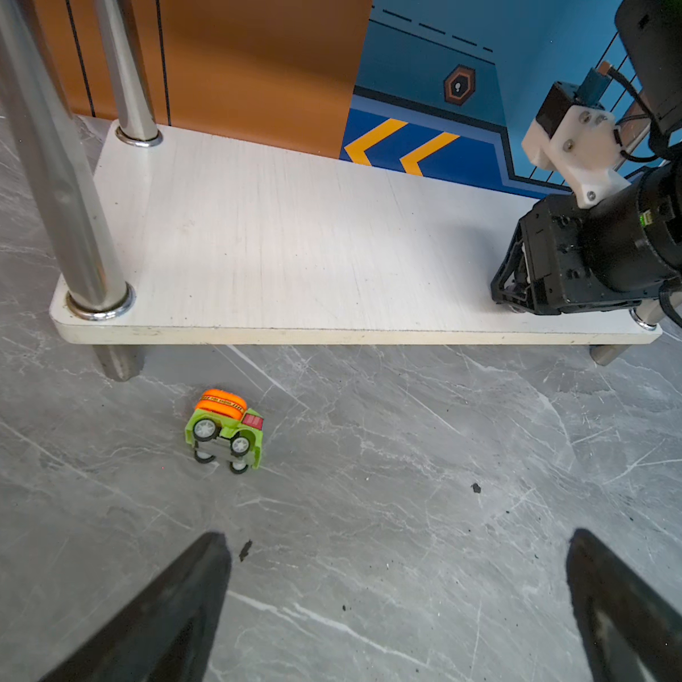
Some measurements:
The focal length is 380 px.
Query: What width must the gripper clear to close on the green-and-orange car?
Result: Close to 4.4 cm.
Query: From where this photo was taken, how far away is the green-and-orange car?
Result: It's 23.1 cm away.
